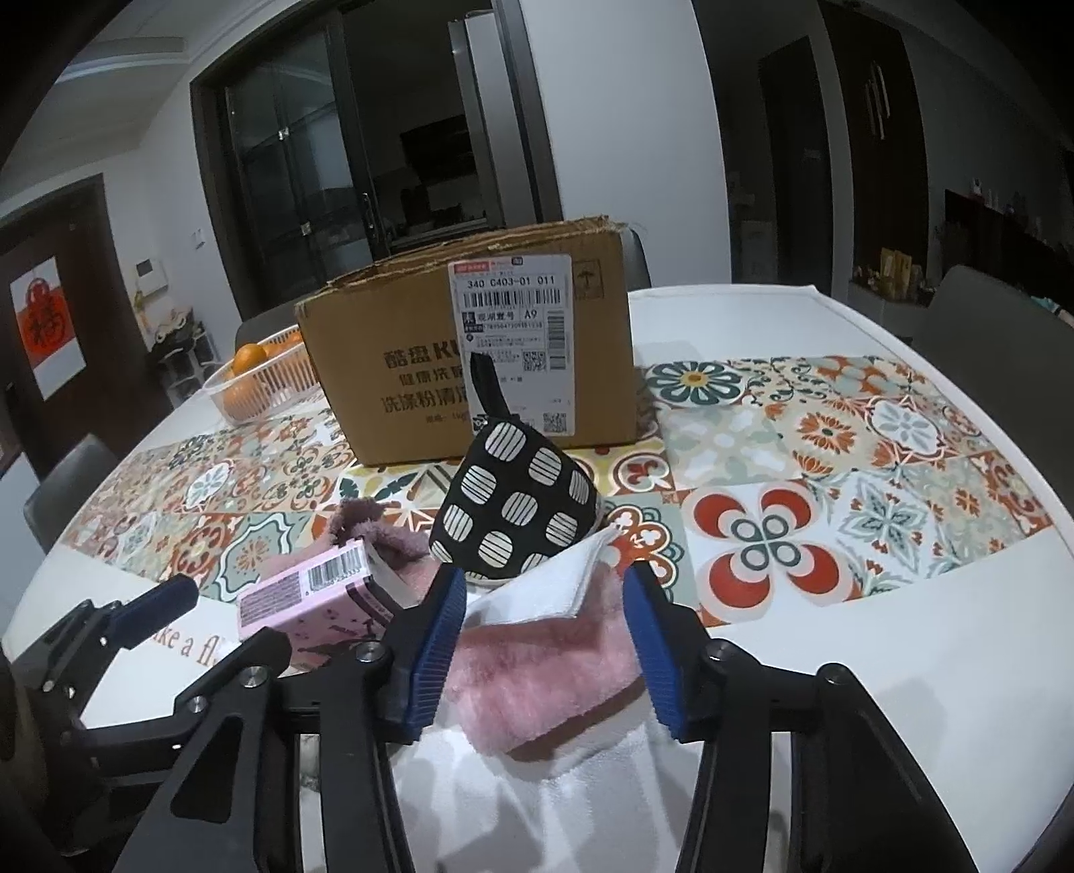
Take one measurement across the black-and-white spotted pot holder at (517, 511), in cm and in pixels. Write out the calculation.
Physical size ≈ 7.6 cm
Opposite edges: (460, 464), (597, 497)
Size in pixels = √((597 − 460)² + (497 − 464)²) = 141 px
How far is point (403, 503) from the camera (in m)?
0.286
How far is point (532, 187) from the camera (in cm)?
125.8
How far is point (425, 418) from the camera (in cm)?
29.3
